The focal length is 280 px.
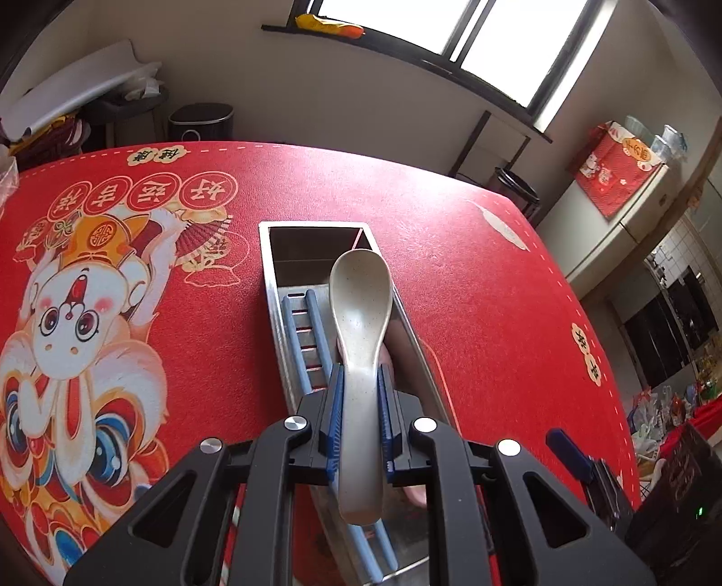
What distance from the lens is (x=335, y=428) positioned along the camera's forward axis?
8.2 centimetres

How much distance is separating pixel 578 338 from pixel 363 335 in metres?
0.41

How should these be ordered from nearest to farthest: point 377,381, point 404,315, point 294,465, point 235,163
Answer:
point 294,465 → point 377,381 → point 404,315 → point 235,163

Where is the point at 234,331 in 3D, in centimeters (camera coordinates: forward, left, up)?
(19.1, 9.2, -2.3)

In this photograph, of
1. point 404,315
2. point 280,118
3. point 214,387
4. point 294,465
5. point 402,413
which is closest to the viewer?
point 294,465

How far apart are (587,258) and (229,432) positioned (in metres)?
1.81

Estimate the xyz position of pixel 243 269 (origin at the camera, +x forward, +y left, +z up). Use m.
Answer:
(0.225, 0.099, 0.026)

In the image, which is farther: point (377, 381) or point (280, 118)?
point (280, 118)

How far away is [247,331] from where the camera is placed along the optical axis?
195mm

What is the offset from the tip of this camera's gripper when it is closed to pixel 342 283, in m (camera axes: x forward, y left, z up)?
(0.030, 0.009, 0.045)

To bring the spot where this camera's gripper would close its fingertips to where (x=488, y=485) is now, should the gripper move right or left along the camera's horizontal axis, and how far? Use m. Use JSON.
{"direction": "right", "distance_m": 0.037}

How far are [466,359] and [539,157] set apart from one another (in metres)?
1.66

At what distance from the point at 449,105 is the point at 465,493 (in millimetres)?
1349

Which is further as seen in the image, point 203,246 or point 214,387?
point 203,246

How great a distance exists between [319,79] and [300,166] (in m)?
0.79

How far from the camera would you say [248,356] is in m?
0.18

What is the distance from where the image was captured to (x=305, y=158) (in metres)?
0.37

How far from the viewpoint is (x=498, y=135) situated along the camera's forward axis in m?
1.11

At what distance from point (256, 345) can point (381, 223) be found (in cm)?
20.8

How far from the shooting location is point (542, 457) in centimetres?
20.2

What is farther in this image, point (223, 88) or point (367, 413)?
point (223, 88)

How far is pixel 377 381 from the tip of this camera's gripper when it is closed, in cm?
1.8

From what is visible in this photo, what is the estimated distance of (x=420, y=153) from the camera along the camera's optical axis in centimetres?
116.7

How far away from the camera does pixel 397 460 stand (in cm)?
7.0

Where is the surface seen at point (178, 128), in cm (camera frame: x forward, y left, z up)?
(62.4, 57.6, 55.1)

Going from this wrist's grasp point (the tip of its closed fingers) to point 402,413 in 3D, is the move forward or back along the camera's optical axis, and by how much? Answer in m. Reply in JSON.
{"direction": "back", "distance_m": 0.040}

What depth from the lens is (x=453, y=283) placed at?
0.30m
